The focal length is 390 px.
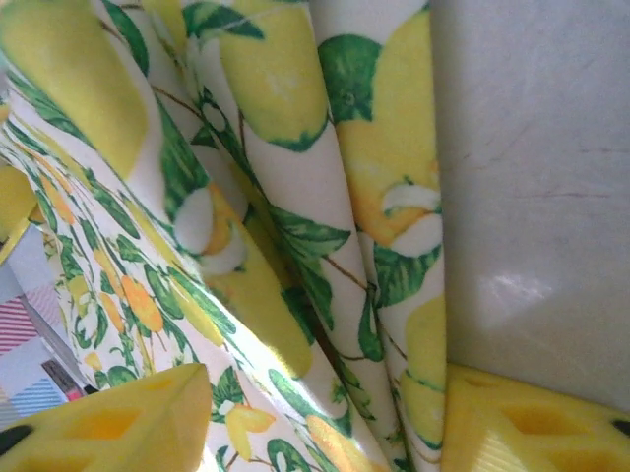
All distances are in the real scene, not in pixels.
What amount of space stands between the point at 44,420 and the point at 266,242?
4.9 cm

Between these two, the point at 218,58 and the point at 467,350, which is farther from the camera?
the point at 467,350

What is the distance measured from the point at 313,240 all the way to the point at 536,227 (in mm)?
35

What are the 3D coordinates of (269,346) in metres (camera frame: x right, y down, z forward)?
(-0.007, 0.017, 0.061)

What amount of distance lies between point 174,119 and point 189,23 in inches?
0.56

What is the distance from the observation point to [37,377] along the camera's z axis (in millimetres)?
652

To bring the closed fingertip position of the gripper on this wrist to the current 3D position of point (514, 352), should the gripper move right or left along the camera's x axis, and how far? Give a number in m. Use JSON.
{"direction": "right", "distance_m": 0.037}

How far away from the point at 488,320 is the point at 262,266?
4.5cm

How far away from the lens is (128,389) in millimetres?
76

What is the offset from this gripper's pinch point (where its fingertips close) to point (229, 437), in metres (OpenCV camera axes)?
(-0.028, 0.032, 0.036)

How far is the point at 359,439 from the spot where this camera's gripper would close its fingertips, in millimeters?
24

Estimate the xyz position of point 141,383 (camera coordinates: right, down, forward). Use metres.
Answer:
(-0.035, 0.030, 0.079)

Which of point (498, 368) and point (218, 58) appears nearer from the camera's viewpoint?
point (218, 58)

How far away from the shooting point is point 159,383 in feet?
0.262

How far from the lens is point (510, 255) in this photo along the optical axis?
0.065 metres

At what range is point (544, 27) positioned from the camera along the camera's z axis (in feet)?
0.162

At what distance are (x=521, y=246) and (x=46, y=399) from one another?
0.842 m

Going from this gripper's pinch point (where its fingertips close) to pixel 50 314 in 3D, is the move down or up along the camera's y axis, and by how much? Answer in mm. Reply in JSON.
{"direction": "down", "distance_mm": 55}

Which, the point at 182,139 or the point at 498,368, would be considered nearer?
the point at 182,139

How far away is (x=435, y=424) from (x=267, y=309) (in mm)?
40

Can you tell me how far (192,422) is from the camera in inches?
3.26

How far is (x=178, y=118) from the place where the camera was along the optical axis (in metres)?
0.062

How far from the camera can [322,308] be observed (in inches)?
2.58

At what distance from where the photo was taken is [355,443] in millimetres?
70

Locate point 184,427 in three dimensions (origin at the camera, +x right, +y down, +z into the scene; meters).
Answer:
(-0.026, 0.039, 0.078)
